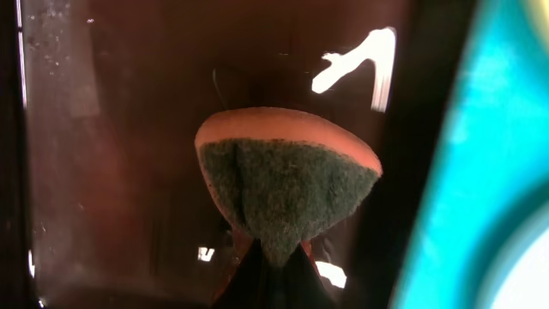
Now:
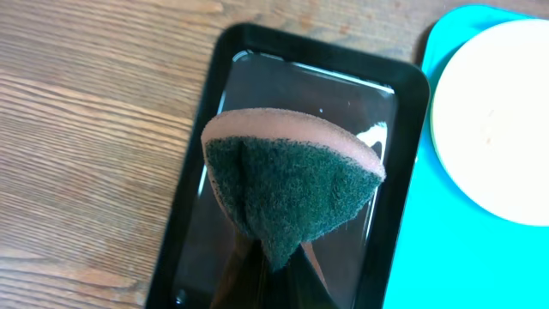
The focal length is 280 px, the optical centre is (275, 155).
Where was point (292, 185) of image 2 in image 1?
moved
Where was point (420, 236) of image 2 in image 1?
[478, 174]
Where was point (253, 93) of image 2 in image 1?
out of view
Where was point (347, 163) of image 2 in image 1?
moved
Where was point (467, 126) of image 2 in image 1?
out of view
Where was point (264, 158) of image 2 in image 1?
moved
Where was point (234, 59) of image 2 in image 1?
out of view
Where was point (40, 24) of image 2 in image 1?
out of view
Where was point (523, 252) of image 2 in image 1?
out of view
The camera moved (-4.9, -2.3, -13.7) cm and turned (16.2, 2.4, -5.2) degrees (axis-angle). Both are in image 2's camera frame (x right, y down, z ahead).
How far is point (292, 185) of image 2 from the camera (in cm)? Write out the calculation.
Match in image 1: it moved, so can't triangulate
Depth ≈ 7.8 cm
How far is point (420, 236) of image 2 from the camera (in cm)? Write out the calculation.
Match in image 1: (478, 174)
Lens distortion: small
Corrected for the turn = (478, 174) rotated by (-16.2, -2.4, 5.2) degrees = (468, 275)
Disparity in x = 468 - 420 = 48 px
Pixels from centre = 468 - 275 = 193 px
Depth = (focal length * move right - pixels from centre * move ahead) / disparity = (280 * (-4.9) - 193 * (-13.7)) / 48 = (-1372 - (-2644.1)) / 48 = 1272.1 / 48 = 26.5 cm
